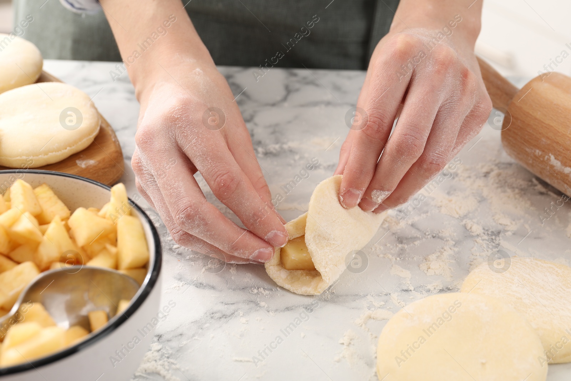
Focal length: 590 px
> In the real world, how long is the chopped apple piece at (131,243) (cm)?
2.4 centimetres.
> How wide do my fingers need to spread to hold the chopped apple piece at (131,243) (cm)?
1.3 centimetres.
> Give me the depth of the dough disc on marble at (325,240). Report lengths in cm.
33.7 centimetres.
